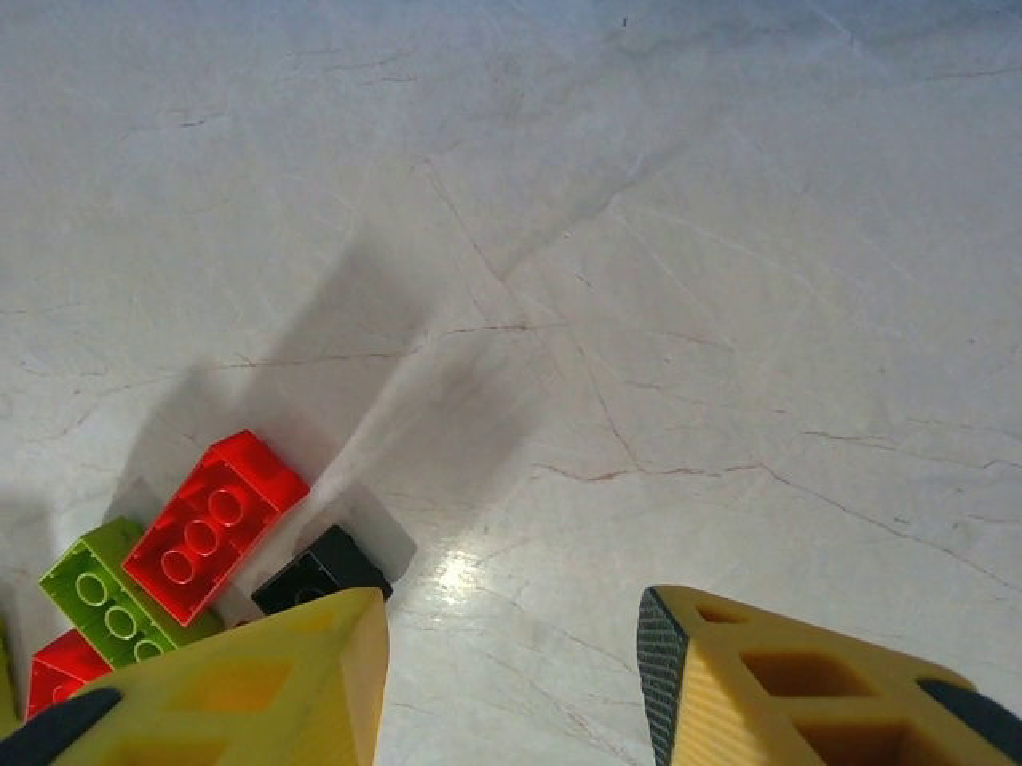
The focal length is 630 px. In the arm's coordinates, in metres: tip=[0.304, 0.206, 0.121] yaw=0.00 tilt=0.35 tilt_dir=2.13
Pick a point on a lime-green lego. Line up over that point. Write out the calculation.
Lime-green lego: pixel (118, 618)
Spot straight below the gripper: (576, 439)
Error right in the picture ~ -0.166 m
Error up in the picture ~ -0.069 m
Picture right, in the arm's axes = (cos(yaw), sin(yaw)) = (cos(0.00), sin(0.00)) = (1.000, 0.000)
Picture up, in the arm's axes = (-sin(yaw), cos(yaw)) = (0.000, 1.000)
Move = error right * picture right + error up * picture up = -0.166 * (1.000, 0.000) + (-0.069) * (0.000, 1.000) = (-0.166, -0.069) m
New position = tip + move = (0.304, 0.206) + (-0.166, -0.069) = (0.138, 0.137) m
Length of the move = sqrt((-0.166)**2 + (-0.069)**2) = 0.180 m
Lined up before moving (within 0.02 m)? 0.180 >= 0.02, so no
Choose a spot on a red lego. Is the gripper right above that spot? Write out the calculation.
Red lego: pixel (240, 490)
Spot straight below the gripper: (576, 439)
Error right in the picture ~ -0.107 m
Error up in the picture ~ -0.016 m
Picture right, in the arm's axes = (cos(yaw), sin(yaw)) = (cos(0.00), sin(0.00)) = (1.000, 0.000)
Picture up, in the arm's axes = (-sin(yaw), cos(yaw)) = (0.000, 1.000)
Move = error right * picture right + error up * picture up = -0.107 * (1.000, 0.000) + (-0.016) * (0.000, 1.000) = (-0.107, -0.016) m
New position = tip + move = (0.304, 0.206) + (-0.107, -0.016) = (0.197, 0.190) m
Length of the move = sqrt((-0.107)**2 + (-0.016)**2) = 0.108 m
Lined up (within 0.02 m)? 0.108 >= 0.02, so no
